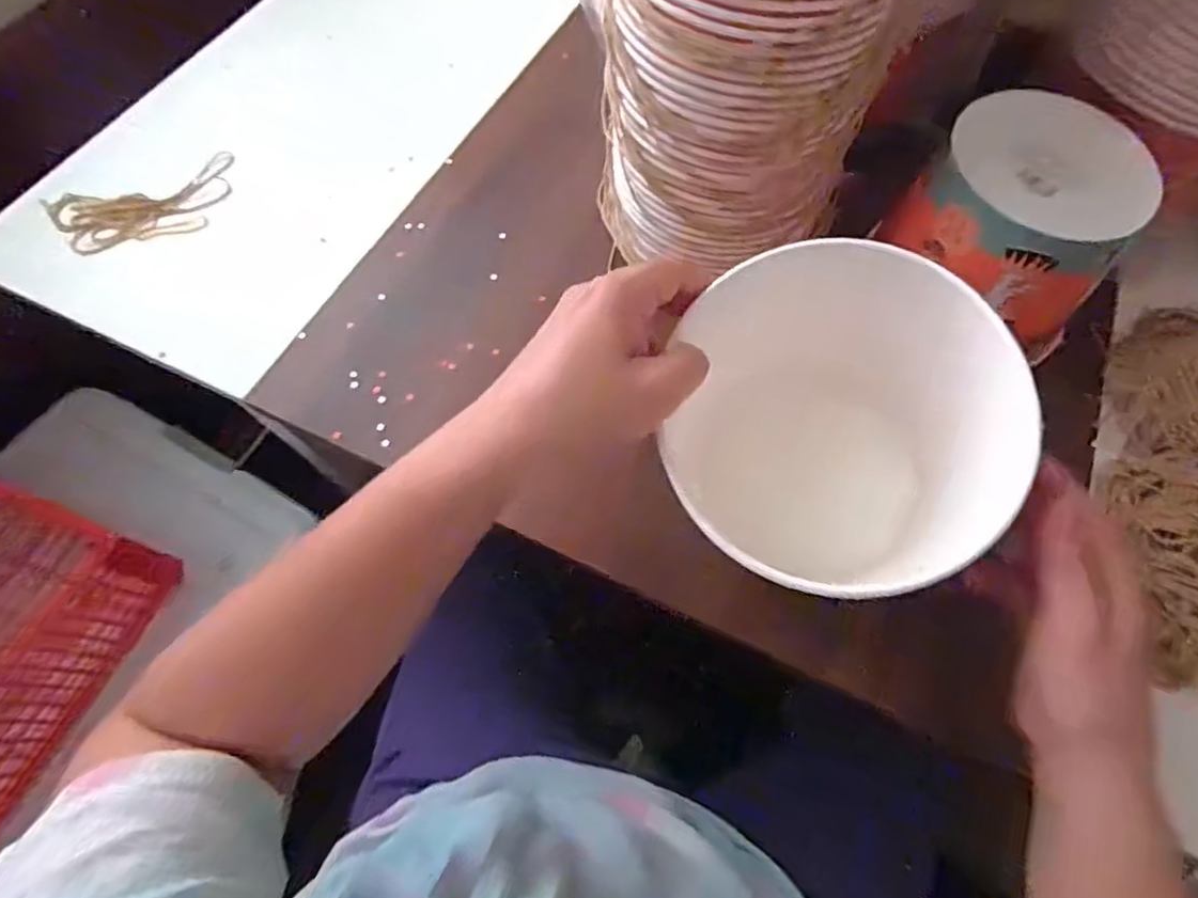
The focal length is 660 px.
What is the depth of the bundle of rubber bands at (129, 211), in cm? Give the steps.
Opposite edges: (45, 214), (234, 163)
Real size ≈ 15.7 cm
Size in pixels = sqrt((234 - 45)^2 + (214 - 163)^2) = 196 px
Depth = focal length * real size / size in pixels = 660 * 15.7 / 196 = 52.9 cm
